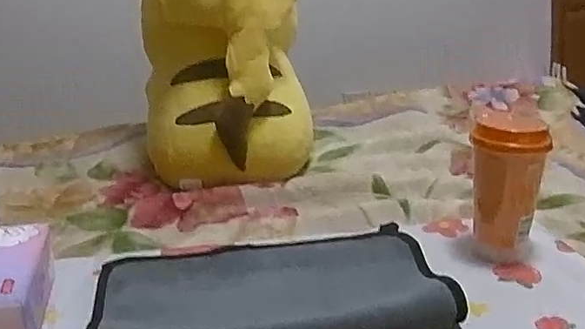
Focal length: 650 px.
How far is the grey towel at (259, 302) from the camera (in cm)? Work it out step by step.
Real span ≈ 30.5 cm
Edges: (87, 324), (454, 279)
Span in the image = √((454 − 87)² + (324 − 279)²) = 370 px
Depth = focal length × real span / span in the image = 650 × 30.5 / 370 = 53.6 cm
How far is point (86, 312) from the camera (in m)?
0.57
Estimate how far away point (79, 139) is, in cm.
113.7
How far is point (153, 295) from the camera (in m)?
0.57
